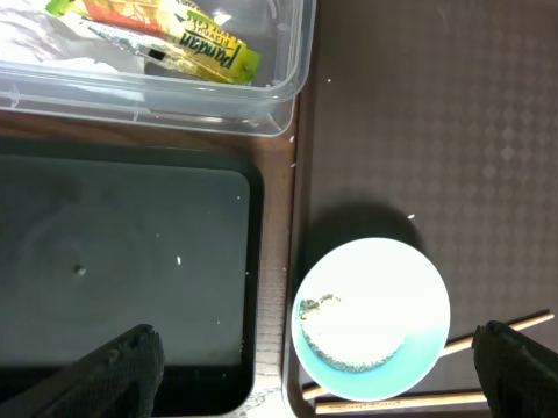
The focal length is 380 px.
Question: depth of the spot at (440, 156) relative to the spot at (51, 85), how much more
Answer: Around 6.6 cm

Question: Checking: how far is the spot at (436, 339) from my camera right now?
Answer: Around 27.7 cm

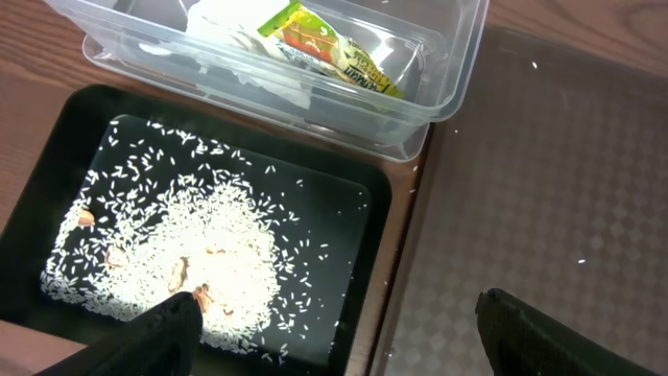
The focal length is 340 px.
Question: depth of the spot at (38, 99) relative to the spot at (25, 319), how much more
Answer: Around 4.4 cm

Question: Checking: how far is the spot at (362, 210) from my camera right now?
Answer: Around 30.6 cm

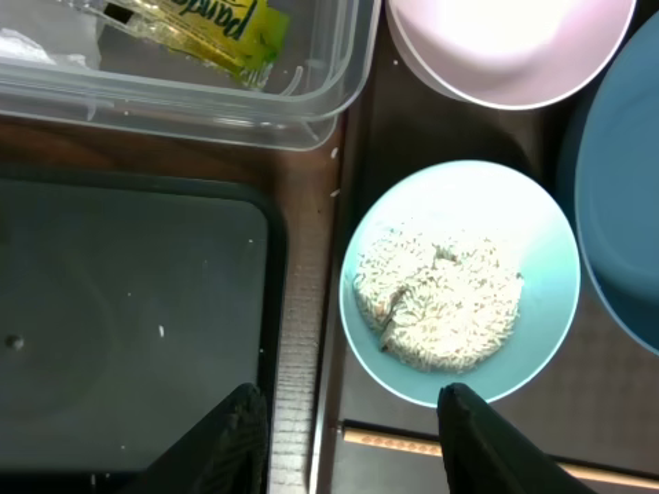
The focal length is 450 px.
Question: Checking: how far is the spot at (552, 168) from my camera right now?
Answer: Around 25.6 cm

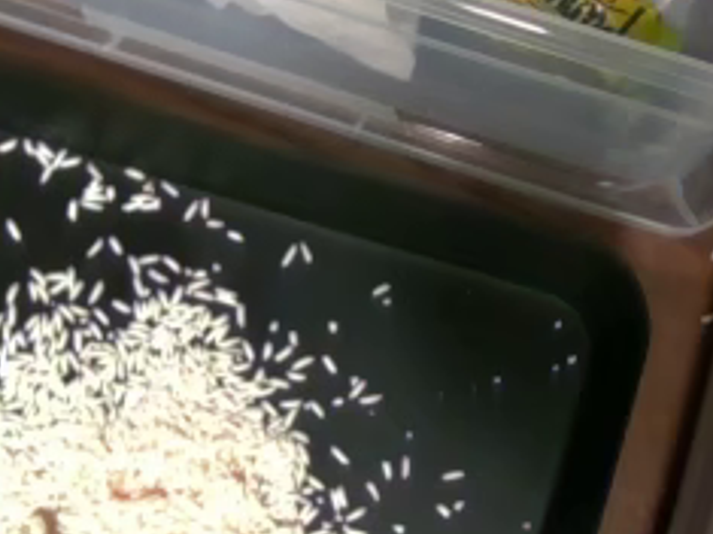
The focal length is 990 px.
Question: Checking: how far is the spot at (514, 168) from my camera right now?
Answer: Around 30.9 cm

